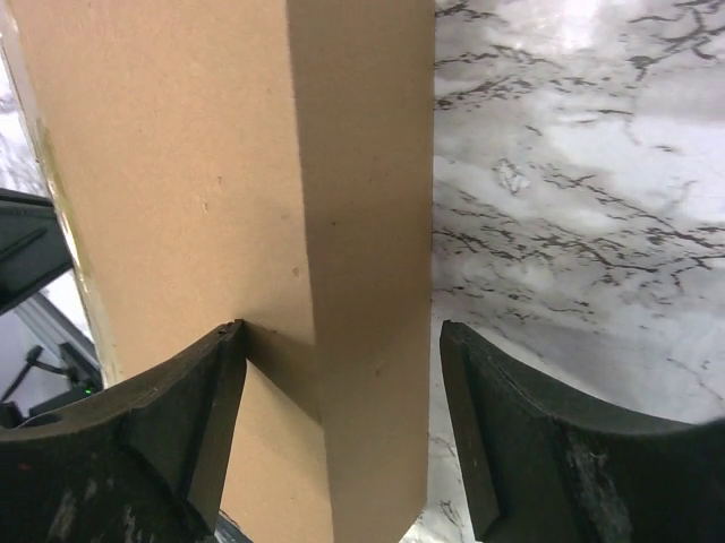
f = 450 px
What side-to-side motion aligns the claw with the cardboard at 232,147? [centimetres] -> 3.0 to the left
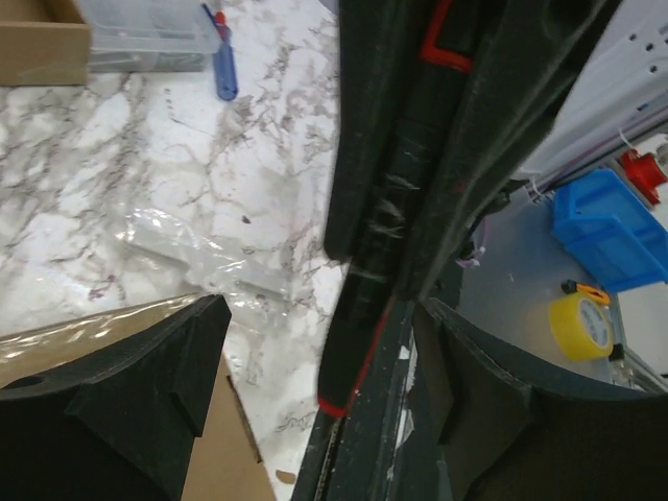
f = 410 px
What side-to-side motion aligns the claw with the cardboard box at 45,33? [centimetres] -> 21.0 to the left
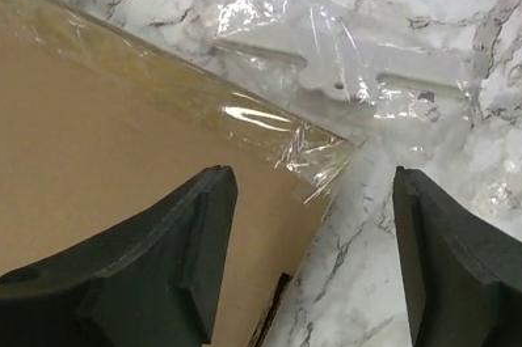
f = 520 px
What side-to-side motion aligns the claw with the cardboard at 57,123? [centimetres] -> 11.2 to the left
